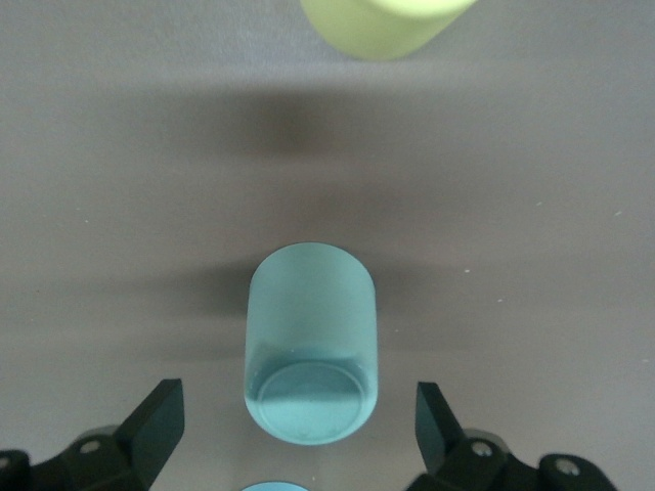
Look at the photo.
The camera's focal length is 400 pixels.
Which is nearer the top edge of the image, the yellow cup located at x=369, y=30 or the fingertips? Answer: the yellow cup located at x=369, y=30
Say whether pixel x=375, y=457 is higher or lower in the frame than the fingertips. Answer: lower
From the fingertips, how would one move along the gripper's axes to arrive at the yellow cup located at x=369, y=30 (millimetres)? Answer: right 25, up 137, back 11
